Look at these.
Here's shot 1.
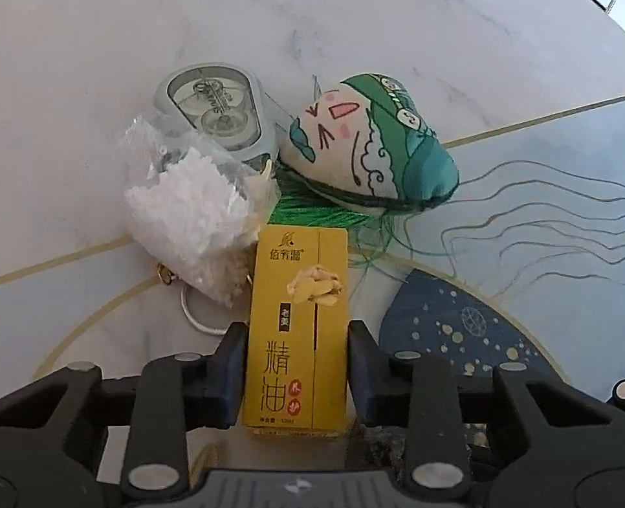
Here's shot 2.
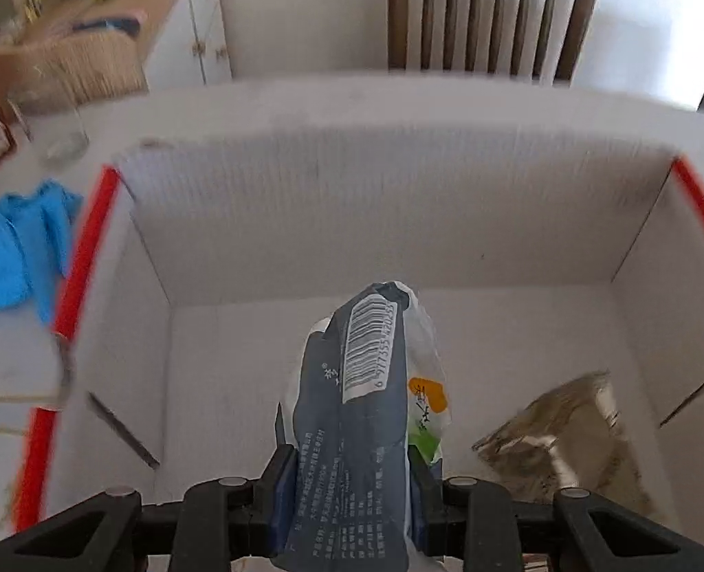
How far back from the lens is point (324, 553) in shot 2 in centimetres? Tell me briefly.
10.6 cm from the camera.
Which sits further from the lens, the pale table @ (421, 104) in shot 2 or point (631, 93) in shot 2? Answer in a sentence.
It would be point (631, 93) in shot 2.
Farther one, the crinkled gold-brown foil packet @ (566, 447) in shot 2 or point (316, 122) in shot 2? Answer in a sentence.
That would be point (316, 122) in shot 2.
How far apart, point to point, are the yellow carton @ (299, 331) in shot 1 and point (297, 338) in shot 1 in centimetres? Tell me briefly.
Estimated: 0.2 cm.
